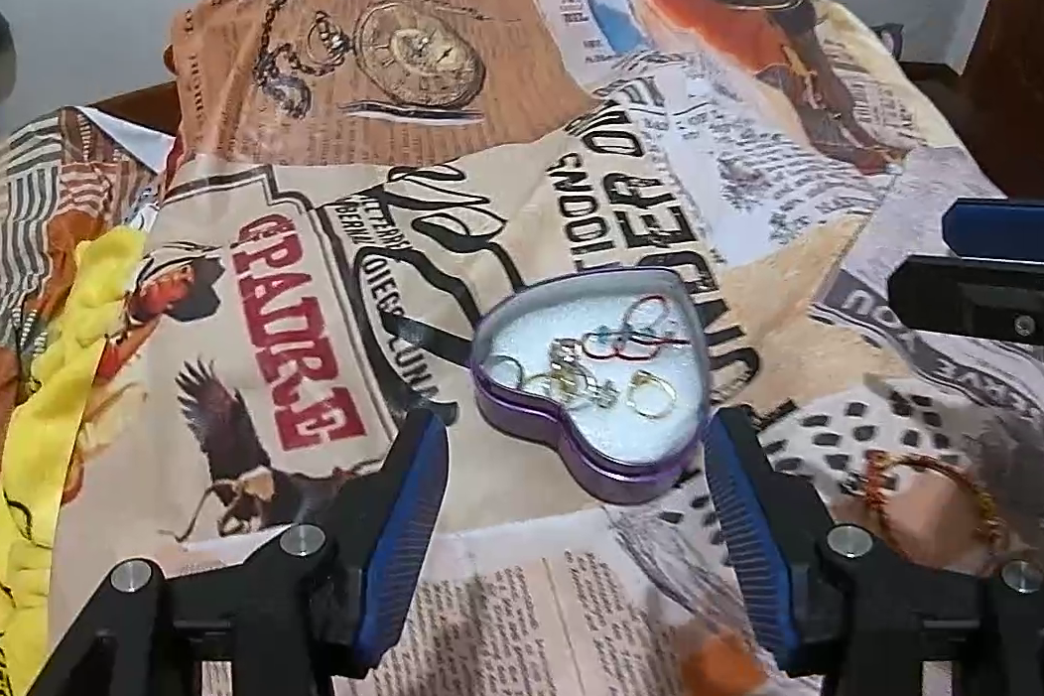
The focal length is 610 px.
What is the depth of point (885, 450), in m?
0.21
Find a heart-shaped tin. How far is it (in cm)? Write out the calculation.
Position in the image: (594, 385)
Endpoints: (480, 414), (709, 368)
Size in the image = sqrt((709 - 480)^2 + (414 - 368)^2) = 234 px
Actual size ≈ 9.7 cm
Distance = focal length * actual size / size in the image = 610 * 9.7 / 234 = 25.3 cm
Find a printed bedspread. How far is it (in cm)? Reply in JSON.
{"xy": [538, 624], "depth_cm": 18.8}
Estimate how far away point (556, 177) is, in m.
0.35
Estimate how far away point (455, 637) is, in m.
0.18
